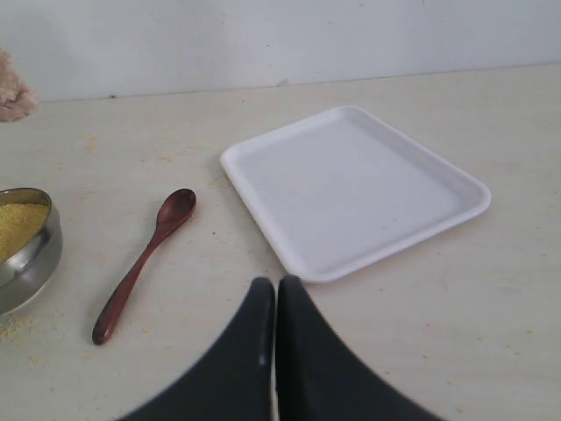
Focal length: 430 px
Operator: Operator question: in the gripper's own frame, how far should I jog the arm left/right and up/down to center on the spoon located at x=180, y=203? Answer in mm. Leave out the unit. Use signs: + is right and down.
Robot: (-100, 100)
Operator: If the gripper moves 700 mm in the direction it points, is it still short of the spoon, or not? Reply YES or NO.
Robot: NO
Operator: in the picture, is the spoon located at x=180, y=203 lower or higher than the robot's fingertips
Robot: higher
